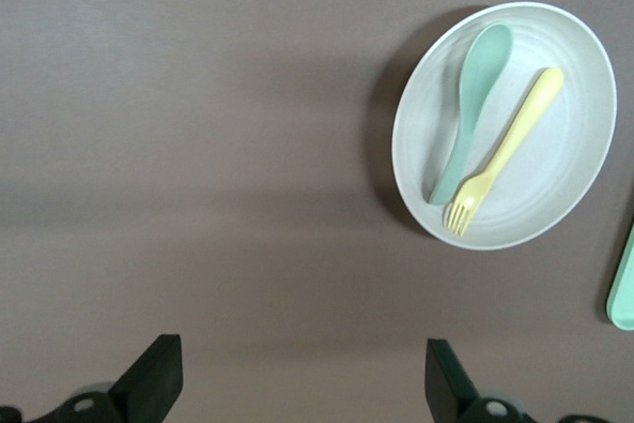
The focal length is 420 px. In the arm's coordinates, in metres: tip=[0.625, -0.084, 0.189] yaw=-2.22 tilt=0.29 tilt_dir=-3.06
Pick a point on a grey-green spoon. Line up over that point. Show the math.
Grey-green spoon: at (490, 50)
Where the gripper would land: (272, 215)
Gap right in the image ≈ 0.171 m
Gap up in the image ≈ 0.124 m
Image right, in the arm's axes = (cos(yaw), sin(yaw)) = (cos(-2.22), sin(-2.22)) = (-0.605, -0.797)
Image up, in the arm's axes = (-sin(yaw), cos(yaw)) = (0.797, -0.605)
Move = gap right * image right + gap up * image up = 0.171 * (-0.605, -0.797) + 0.124 * (0.797, -0.605) = (-0.005, -0.211) m
Goal = tip + move = (0.625, -0.084) + (-0.005, -0.211) = (0.620, -0.295) m
Distance to move = sqrt((-0.005)^2 + (-0.211)^2) = 0.211 m
Lined up before the move (within 0.02 m)? 0.211 >= 0.02, so no
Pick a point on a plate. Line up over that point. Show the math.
Plate: at (558, 160)
Where the gripper would land: (272, 215)
Gap right in the image ≈ 0.260 m
Gap up in the image ≈ 0.031 m
Image right, in the arm's axes = (cos(yaw), sin(yaw)) = (cos(-2.22), sin(-2.22)) = (-0.605, -0.797)
Image up, in the arm's axes = (-sin(yaw), cos(yaw)) = (0.797, -0.605)
Move = gap right * image right + gap up * image up = 0.260 * (-0.605, -0.797) + 0.031 * (0.797, -0.605) = (-0.133, -0.226) m
Goal = tip + move = (0.625, -0.084) + (-0.133, -0.226) = (0.492, -0.310) m
Distance to move = sqrt((-0.133)^2 + (-0.226)^2) = 0.262 m
Lined up before the move (within 0.02 m)? 0.262 >= 0.02, so no
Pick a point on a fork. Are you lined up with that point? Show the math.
Fork: at (468, 199)
Where the gripper would land: (272, 215)
Gap right in the image ≈ 0.171 m
Gap up in the image ≈ 0.001 m
Image right, in the arm's axes = (cos(yaw), sin(yaw)) = (cos(-2.22), sin(-2.22)) = (-0.605, -0.797)
Image up, in the arm's axes = (-sin(yaw), cos(yaw)) = (0.797, -0.605)
Move = gap right * image right + gap up * image up = 0.171 * (-0.605, -0.797) + 0.001 * (0.797, -0.605) = (-0.103, -0.137) m
Goal = tip + move = (0.625, -0.084) + (-0.103, -0.137) = (0.522, -0.221) m
Distance to move = sqrt((-0.103)^2 + (-0.137)^2) = 0.171 m
Lined up (within 0.02 m)? 0.171 >= 0.02, so no
